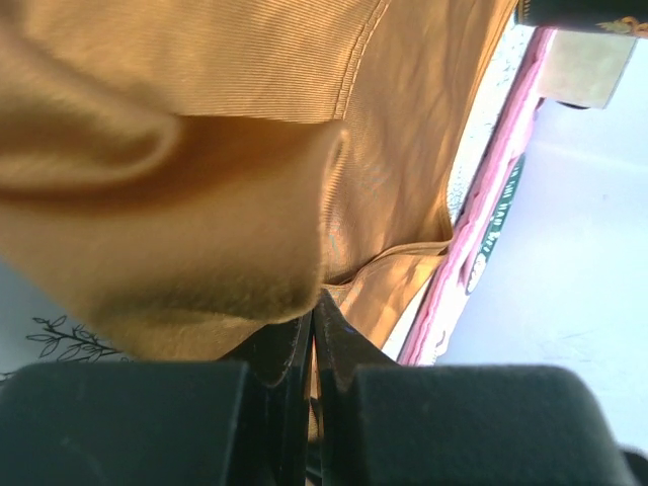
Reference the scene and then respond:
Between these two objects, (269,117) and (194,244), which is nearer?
(194,244)

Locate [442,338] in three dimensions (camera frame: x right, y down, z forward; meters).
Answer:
(0.197, 0.143, 0.615)

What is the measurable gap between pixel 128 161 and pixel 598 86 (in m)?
0.486

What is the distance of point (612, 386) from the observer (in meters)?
0.668

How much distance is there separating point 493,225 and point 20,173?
2.069 feet

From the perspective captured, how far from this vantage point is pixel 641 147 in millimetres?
645

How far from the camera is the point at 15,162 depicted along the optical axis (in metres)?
0.062

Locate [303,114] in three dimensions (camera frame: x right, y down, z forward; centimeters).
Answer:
(-0.4, -4.1, 12.4)

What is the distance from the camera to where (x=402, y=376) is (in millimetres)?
33

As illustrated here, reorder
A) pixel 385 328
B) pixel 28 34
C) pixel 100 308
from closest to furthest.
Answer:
pixel 28 34 → pixel 100 308 → pixel 385 328

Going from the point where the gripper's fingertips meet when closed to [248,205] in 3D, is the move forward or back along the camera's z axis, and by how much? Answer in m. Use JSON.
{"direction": "back", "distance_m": 0.053}

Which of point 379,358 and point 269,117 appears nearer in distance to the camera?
point 379,358

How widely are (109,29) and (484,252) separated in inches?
24.02

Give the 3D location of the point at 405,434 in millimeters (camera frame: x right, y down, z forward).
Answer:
(7, 14, 30)

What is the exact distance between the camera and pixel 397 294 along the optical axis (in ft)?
0.928

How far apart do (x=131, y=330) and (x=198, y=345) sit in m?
0.023

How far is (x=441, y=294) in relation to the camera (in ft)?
1.324

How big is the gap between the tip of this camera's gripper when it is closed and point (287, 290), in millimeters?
46

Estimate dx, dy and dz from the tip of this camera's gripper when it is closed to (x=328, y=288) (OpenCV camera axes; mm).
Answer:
(7, 0, 28)

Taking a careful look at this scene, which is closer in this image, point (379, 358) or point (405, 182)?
point (379, 358)

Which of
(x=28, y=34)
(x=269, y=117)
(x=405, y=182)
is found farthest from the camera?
(x=405, y=182)

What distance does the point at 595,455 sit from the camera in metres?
0.029

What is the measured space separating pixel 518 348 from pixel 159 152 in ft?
2.620

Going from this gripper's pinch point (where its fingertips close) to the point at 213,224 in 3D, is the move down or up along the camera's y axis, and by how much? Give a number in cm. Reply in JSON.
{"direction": "up", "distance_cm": 2.3}

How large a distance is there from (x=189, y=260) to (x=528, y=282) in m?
0.764

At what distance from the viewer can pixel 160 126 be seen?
0.268 feet

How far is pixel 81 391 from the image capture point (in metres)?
0.032
